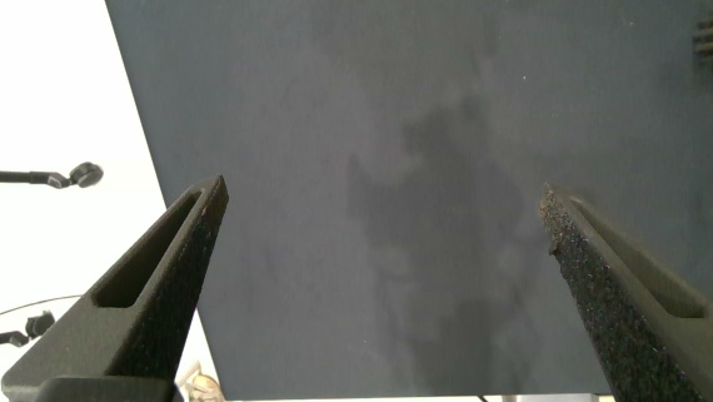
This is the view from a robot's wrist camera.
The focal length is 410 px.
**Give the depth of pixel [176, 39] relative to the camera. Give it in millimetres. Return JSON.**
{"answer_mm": 331}

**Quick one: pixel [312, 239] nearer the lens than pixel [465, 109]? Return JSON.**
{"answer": false}

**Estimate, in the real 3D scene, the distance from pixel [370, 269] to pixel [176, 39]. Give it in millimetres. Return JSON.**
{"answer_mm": 250}

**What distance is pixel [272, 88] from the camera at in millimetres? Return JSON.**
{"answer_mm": 324}

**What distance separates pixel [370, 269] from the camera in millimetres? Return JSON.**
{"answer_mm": 344}

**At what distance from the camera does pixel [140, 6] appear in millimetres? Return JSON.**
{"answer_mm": 331}

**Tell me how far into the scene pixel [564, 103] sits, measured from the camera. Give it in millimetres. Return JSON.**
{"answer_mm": 284}

